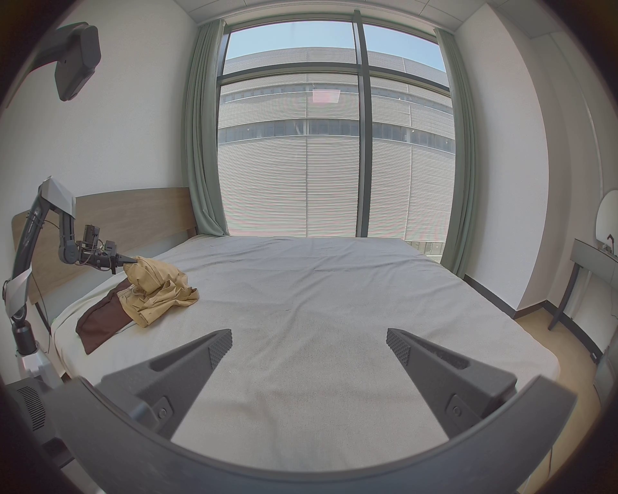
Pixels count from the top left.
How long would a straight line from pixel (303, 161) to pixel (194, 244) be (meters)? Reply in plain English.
The direct distance between pixel (303, 161) and pixel (194, 244) works out to 1.17 metres.

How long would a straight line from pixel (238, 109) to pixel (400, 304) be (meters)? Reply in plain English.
The direct distance between pixel (238, 109) and pixel (400, 304) works out to 1.95 metres.

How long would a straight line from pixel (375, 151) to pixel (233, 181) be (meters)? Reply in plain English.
The direct distance between pixel (375, 151) and pixel (233, 181) works out to 1.32 metres.

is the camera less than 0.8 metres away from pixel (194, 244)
no

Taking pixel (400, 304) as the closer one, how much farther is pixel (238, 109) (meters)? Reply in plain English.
The extra depth of pixel (238, 109) over pixel (400, 304) is 0.71 metres.

